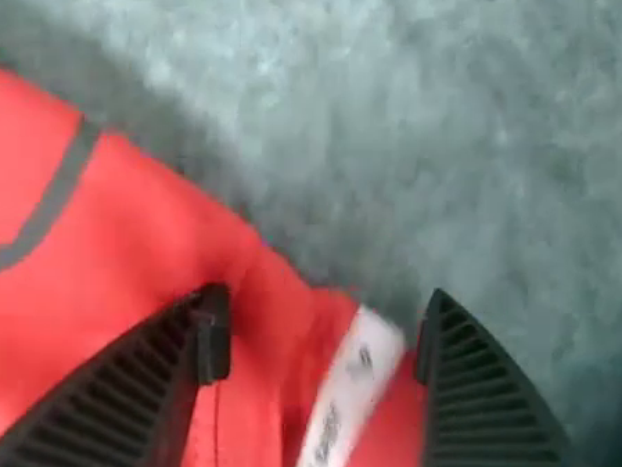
Relative to the camera, the spot at pixel 17,279 sits at a depth of 11.5 cm.
The distance between the lens and the spot at pixel 57,107 is 11.0 cm.
From the lens, the spot at pixel 554,291 is about 13.6 cm away.
